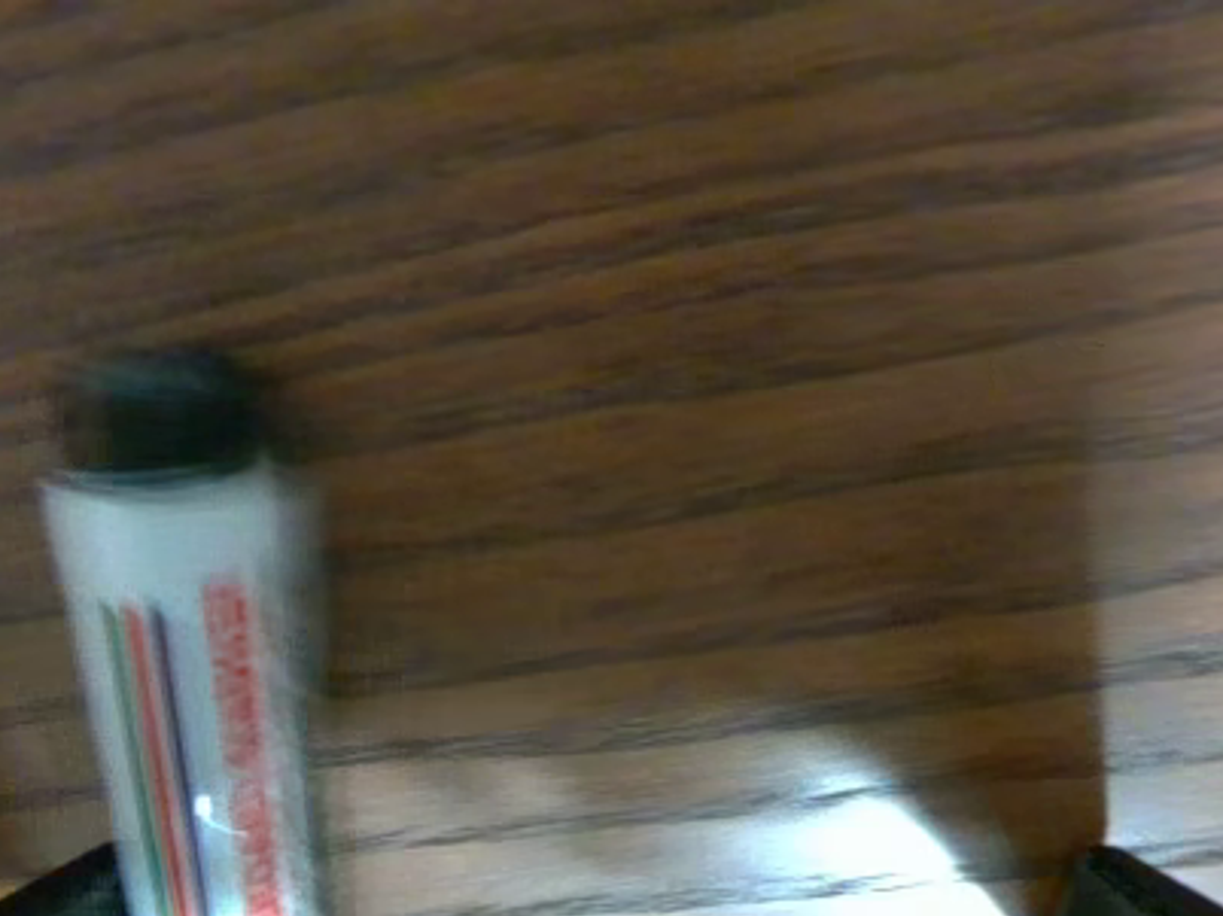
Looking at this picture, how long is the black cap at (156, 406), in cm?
1.7 cm
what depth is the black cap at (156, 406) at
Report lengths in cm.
7.9 cm
